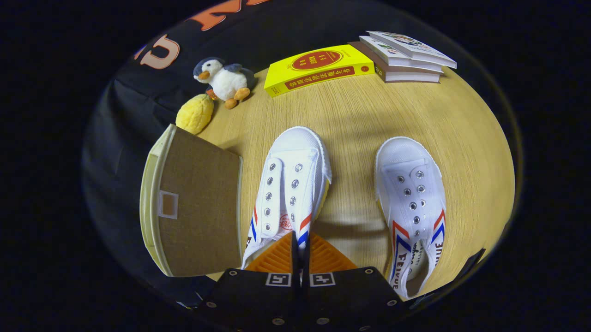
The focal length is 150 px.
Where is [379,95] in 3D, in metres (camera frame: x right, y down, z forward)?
(0.150, -0.169, 0.227)

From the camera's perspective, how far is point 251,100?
0.37 m

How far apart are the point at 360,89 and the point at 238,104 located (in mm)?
346

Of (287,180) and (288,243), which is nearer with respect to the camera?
(288,243)

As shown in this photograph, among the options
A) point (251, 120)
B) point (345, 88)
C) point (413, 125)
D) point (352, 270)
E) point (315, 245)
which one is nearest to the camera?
point (352, 270)

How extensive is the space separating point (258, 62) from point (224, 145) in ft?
1.52

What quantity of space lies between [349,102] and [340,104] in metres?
0.02

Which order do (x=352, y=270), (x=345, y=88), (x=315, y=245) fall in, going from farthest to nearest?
(x=345, y=88) > (x=315, y=245) > (x=352, y=270)

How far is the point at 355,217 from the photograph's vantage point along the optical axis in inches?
7.07

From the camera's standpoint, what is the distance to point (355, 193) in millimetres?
192

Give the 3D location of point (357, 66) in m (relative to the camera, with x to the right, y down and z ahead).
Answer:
(0.121, -0.264, 0.232)

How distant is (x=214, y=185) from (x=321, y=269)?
218mm

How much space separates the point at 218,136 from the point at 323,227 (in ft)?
1.26

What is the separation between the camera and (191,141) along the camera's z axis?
18.8 centimetres

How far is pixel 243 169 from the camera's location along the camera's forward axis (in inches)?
11.52

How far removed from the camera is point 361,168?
0.20 m

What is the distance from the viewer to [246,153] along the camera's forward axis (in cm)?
30.4

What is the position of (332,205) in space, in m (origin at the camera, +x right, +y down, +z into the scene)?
(0.043, 0.052, 0.198)

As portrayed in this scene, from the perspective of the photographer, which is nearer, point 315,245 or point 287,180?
point 315,245

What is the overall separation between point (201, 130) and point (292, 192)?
492mm

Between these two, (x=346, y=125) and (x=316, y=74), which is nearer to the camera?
(x=346, y=125)

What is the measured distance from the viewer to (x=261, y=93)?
366 mm

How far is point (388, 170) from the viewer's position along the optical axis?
15.0 centimetres
